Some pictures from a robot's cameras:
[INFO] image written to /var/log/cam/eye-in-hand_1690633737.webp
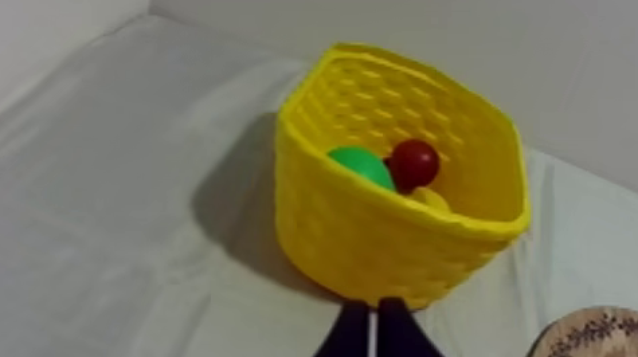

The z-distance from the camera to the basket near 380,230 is 316 millimeters.
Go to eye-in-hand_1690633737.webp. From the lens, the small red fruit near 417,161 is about 464 millimeters away.
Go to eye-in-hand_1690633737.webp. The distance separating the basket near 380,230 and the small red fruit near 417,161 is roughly 163 millimeters.
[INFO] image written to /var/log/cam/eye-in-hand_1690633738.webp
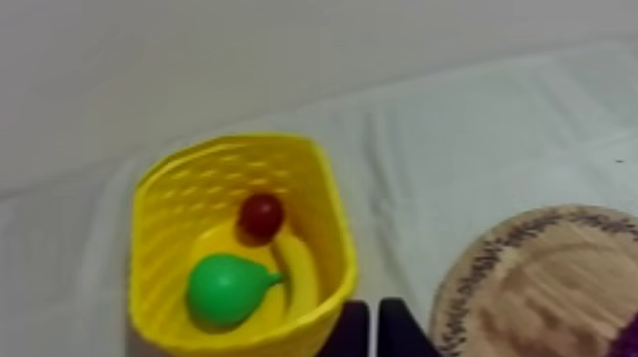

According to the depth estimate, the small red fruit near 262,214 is 532 millimeters from the camera.
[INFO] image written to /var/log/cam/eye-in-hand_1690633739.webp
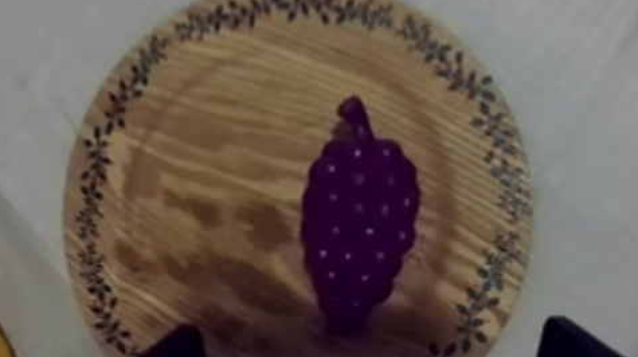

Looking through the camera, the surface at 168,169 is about 380 millimeters away.
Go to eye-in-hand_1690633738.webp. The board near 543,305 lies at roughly 457 millimeters from the camera.
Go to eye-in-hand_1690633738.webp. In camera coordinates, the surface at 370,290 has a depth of 511 millimeters.
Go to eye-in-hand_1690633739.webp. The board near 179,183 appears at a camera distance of 377 millimeters.
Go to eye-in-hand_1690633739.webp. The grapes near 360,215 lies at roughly 332 millimeters from the camera.
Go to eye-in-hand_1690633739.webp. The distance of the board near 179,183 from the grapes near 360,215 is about 139 millimeters.
